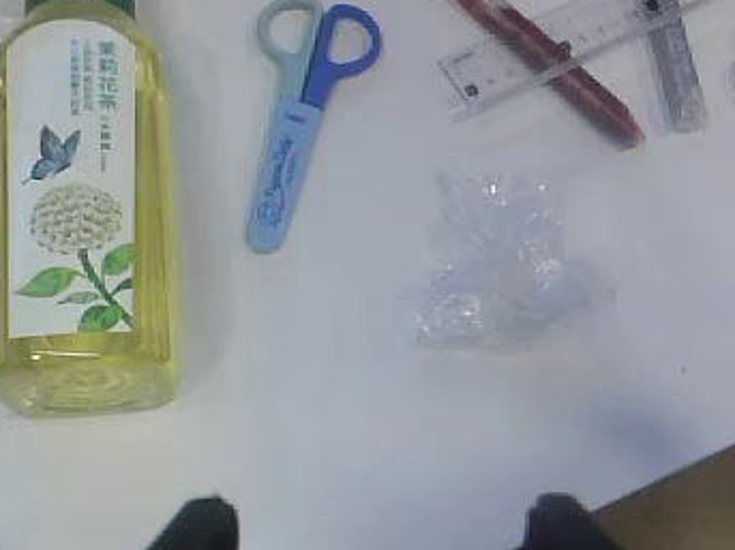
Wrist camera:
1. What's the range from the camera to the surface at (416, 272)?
about 423mm
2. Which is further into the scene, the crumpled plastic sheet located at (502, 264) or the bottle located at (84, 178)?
the crumpled plastic sheet
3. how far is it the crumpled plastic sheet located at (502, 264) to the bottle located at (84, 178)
about 170mm
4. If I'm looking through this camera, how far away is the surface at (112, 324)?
about 331mm
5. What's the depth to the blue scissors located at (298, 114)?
about 436mm
